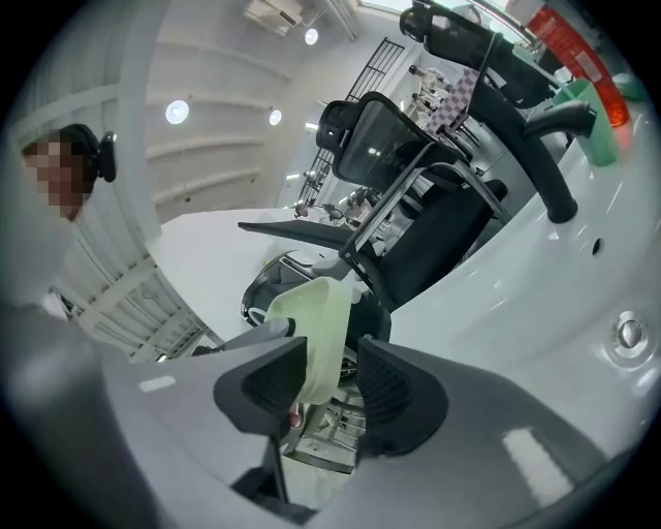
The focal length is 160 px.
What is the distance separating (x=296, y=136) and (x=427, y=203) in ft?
20.016

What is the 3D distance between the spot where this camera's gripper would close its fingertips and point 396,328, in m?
0.236

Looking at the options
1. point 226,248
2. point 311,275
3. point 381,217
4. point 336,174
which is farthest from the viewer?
point 226,248

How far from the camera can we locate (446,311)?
19.8 cm

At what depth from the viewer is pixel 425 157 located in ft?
0.859

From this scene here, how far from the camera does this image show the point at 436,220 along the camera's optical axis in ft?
1.603

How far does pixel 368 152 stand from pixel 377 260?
63.1 centimetres

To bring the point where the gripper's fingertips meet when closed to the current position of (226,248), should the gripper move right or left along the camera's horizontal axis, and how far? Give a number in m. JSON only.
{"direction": "left", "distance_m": 1.716}

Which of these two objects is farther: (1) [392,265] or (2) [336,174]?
(2) [336,174]

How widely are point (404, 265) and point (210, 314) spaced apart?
144.9 cm

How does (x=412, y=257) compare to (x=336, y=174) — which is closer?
(x=412, y=257)

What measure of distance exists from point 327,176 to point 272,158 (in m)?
2.443

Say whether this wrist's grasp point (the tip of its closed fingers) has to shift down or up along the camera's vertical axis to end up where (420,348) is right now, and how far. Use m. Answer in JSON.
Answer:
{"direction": "down", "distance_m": 0.077}

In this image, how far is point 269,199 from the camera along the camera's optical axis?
662.5 centimetres

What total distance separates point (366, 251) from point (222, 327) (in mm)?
1323

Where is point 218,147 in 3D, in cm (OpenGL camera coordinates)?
(-376.8, 376.1, -372.9)

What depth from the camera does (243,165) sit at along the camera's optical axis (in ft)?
16.650

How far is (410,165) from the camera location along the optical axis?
0.277m

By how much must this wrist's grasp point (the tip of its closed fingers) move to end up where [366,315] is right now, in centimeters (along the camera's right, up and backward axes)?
(27.2, -38.2, -109.0)

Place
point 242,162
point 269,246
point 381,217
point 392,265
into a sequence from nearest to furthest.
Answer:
1. point 381,217
2. point 392,265
3. point 269,246
4. point 242,162

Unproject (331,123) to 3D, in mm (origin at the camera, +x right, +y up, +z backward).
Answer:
(-10, 671, -610)

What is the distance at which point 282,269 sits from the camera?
3.741ft

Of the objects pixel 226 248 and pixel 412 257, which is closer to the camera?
pixel 412 257

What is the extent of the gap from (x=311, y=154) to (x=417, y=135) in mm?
5862

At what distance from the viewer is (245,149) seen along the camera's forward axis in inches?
183.51

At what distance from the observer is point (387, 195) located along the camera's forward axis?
0.299m

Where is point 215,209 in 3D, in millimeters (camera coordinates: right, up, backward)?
(-4614, 2052, -5083)
